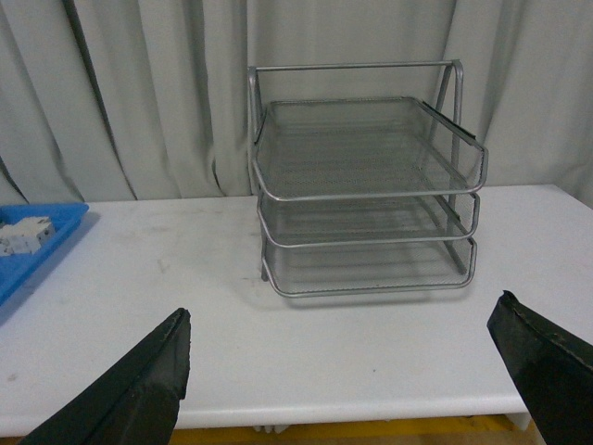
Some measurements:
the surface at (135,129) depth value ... 25.6 in
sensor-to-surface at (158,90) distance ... 23.3 in
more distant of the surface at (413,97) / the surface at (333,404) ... the surface at (413,97)
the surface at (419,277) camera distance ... 20.4 in
